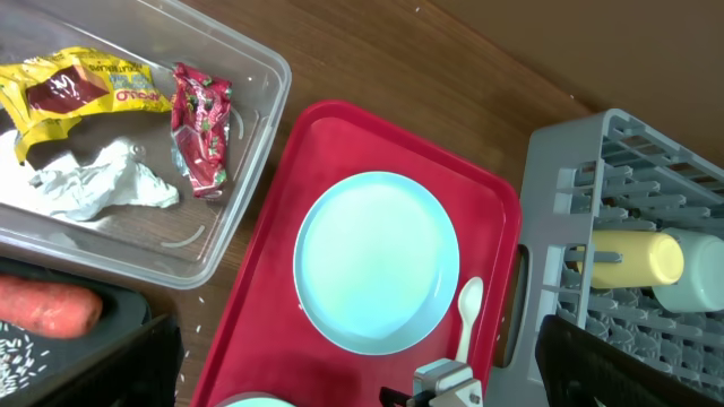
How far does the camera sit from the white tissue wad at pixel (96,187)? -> 29.5 cm
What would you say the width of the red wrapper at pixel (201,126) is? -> 4.6 cm
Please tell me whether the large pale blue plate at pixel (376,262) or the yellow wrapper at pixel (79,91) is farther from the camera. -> the large pale blue plate
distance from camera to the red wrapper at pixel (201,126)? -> 32.8 cm
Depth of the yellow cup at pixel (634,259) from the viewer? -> 40.7 cm
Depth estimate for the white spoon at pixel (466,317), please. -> 41.9 cm
